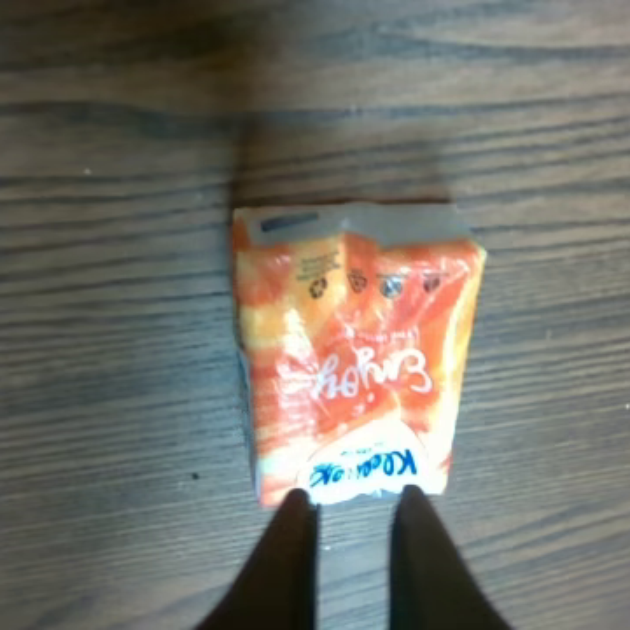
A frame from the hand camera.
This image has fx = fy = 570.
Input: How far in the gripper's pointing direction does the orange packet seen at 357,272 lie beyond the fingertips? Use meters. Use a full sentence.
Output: For the fingertips to be even with the orange packet seen at 357,272, the arm must advance 0.039 m.
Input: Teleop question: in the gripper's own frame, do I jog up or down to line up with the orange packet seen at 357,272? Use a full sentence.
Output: In the gripper's own frame, the vertical direction toward the orange packet seen at 357,272 is up.
